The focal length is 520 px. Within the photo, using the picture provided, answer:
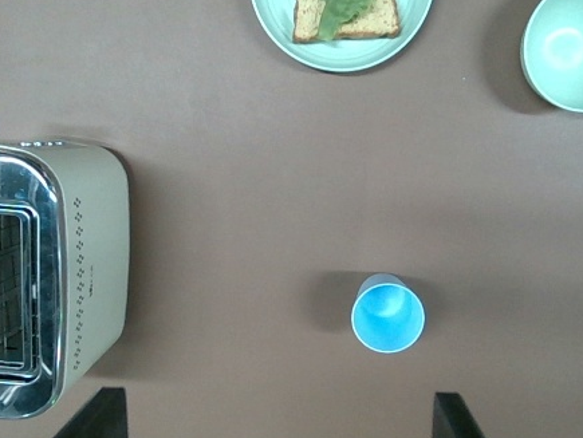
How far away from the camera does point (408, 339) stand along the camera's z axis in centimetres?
55.0

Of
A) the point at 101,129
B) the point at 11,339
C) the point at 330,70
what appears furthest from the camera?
the point at 101,129

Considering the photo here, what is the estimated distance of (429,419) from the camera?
2.129 feet

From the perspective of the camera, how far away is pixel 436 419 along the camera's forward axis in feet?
0.48

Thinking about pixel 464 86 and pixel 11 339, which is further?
pixel 464 86

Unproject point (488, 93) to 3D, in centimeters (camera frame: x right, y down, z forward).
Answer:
(22.4, -14.3, 58.0)

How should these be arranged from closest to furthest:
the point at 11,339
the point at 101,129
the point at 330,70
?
the point at 11,339, the point at 330,70, the point at 101,129

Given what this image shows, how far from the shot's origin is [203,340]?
64.8 cm

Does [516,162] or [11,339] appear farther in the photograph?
[516,162]

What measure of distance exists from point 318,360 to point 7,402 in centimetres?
33.6

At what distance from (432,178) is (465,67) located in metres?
0.13

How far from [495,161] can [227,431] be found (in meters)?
0.47

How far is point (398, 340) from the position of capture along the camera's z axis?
559mm

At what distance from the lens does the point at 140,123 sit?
1.997 ft

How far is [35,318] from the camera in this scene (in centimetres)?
46.7

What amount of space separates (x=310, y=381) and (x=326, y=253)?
16.5 cm

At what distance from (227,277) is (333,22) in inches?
12.45

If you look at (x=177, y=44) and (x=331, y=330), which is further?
(x=331, y=330)

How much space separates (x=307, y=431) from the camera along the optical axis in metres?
0.66

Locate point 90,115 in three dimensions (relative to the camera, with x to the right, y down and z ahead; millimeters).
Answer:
(-232, -119, 611)

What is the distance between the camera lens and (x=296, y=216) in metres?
0.62

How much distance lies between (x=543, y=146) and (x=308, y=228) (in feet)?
0.94

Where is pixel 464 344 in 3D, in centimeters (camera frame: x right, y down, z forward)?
(21.4, 15.6, 63.0)
